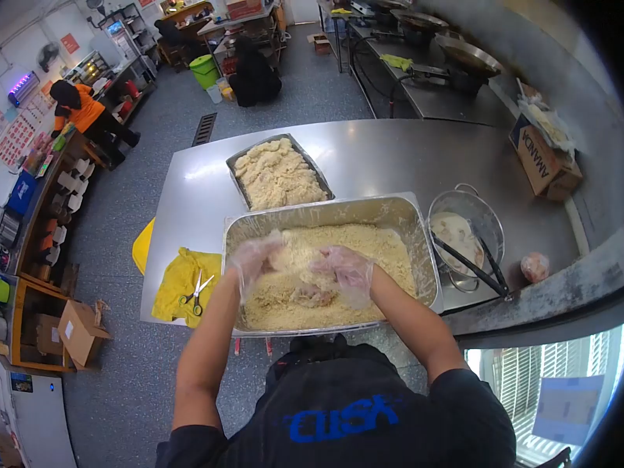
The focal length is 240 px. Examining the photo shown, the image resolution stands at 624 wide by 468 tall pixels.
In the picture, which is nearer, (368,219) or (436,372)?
(436,372)

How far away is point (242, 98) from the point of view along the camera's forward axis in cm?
217.4

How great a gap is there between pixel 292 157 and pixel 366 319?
557 mm

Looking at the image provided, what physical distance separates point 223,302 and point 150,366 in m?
1.656

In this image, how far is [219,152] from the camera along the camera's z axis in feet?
3.286

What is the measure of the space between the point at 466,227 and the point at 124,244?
2510mm

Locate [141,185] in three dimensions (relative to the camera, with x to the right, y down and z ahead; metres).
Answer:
(-1.731, -0.522, 1.983)

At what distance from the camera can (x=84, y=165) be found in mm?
1806

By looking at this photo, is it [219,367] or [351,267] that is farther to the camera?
[351,267]

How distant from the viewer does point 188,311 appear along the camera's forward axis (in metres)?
0.656

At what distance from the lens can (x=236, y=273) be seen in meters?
0.420

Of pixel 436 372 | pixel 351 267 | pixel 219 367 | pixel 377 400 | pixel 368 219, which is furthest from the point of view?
pixel 368 219

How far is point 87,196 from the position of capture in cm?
185.3

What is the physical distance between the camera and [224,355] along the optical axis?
368 mm

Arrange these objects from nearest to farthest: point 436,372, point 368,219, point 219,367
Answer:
point 436,372
point 219,367
point 368,219

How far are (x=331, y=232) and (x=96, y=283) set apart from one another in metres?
2.298

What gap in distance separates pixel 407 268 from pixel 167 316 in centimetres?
77.3

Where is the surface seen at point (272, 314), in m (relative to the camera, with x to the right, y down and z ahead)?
(-0.100, 0.213, 0.608)

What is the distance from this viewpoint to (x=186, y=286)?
69.3cm

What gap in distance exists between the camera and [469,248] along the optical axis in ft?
2.073

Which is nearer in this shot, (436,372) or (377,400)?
(377,400)

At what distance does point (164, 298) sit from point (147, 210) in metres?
1.693

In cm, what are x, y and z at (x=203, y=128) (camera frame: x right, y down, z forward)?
(-113.1, -115.0, 220.6)
